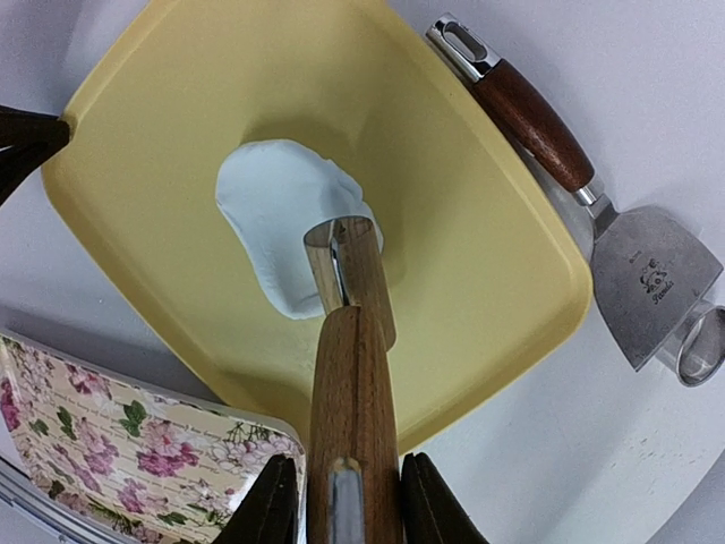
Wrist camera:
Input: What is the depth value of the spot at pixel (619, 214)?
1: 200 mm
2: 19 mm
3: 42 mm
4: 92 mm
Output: 1
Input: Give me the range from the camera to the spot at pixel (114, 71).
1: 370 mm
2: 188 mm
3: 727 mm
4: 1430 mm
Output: 2
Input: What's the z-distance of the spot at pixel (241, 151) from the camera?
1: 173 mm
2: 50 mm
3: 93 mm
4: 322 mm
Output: 1
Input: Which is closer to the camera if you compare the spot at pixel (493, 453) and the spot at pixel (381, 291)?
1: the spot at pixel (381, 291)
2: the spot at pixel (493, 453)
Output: 1
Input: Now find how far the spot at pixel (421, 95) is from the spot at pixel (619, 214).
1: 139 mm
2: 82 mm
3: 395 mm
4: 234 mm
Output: 1
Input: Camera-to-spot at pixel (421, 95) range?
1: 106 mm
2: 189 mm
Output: 2
